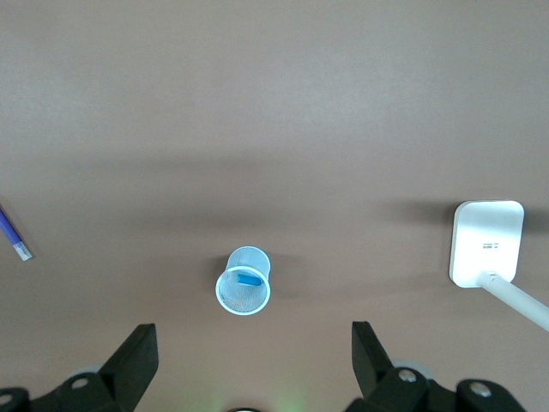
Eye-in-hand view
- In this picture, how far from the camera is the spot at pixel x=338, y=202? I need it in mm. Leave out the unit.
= 607
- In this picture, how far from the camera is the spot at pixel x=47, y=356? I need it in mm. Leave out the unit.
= 692
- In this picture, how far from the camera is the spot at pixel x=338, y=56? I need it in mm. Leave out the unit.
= 547
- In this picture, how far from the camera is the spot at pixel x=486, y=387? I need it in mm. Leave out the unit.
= 94
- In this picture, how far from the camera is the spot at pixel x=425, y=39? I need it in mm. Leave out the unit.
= 540
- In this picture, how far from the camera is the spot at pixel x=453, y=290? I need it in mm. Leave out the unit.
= 647
